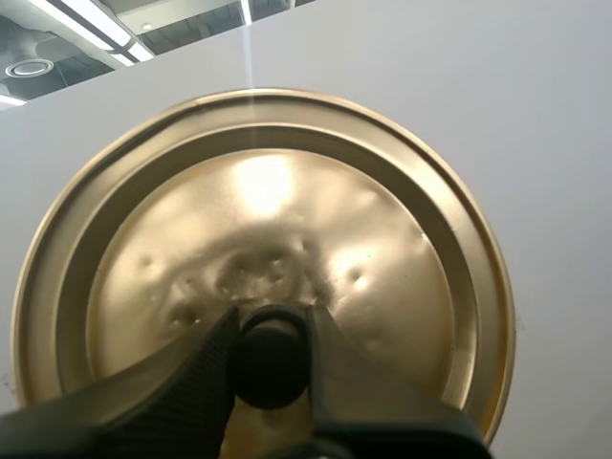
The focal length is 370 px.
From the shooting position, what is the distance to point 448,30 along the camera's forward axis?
300mm

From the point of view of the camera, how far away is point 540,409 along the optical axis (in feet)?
0.847

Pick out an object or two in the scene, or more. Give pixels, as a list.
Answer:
- dented lid (391, 249)

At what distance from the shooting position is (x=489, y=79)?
0.968 feet

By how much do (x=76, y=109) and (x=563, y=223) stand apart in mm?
379

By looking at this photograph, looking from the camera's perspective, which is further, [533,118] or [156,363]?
[533,118]

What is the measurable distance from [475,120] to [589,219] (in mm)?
114

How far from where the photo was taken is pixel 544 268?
0.274 meters

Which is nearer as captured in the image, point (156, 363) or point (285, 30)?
point (156, 363)

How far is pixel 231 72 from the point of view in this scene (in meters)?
0.284

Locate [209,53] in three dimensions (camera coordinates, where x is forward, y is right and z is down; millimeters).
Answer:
(285, -79, -136)

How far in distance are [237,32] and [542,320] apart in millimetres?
317

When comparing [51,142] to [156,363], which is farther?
[51,142]

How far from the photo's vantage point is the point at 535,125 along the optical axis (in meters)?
0.290

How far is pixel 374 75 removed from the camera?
292 millimetres

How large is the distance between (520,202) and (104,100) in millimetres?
325

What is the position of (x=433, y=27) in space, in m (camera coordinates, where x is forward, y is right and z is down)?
(0.300, 0.098, -0.164)

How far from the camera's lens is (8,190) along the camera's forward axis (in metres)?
0.274
